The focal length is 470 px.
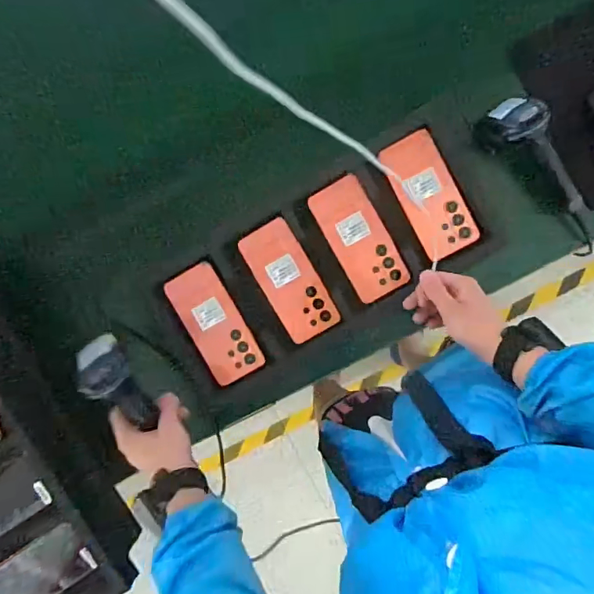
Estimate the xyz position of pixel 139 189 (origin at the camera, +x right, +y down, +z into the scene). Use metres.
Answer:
(-0.213, -0.146, 0.640)

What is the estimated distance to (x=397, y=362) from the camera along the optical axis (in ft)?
4.66

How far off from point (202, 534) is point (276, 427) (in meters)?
1.05

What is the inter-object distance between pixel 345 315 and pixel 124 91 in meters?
0.41

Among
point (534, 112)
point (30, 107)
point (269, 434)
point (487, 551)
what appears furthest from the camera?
point (269, 434)

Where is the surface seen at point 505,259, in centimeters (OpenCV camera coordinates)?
(29.7, -5.4, 65.8)

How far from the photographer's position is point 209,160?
0.64 meters

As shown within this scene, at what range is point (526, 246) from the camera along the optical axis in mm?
656

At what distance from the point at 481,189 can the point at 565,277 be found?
3.332 ft

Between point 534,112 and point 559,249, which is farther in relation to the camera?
point 559,249

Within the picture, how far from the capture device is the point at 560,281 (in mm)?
1468

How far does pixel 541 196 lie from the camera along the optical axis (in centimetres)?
64.4

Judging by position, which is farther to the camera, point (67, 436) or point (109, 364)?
point (67, 436)

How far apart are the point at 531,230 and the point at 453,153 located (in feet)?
0.51

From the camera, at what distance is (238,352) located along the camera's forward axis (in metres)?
0.70

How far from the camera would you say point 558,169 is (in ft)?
2.06

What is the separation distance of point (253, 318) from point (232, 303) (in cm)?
3.9

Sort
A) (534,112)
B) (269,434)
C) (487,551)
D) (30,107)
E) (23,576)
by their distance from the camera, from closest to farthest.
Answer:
(487,551) → (30,107) → (534,112) → (23,576) → (269,434)

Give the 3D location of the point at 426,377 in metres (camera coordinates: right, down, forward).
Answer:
(0.178, 0.110, 0.636)

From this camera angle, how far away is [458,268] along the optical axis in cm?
67.0

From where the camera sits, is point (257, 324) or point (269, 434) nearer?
point (257, 324)

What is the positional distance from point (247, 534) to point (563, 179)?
130.0 centimetres

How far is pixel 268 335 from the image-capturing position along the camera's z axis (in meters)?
0.70
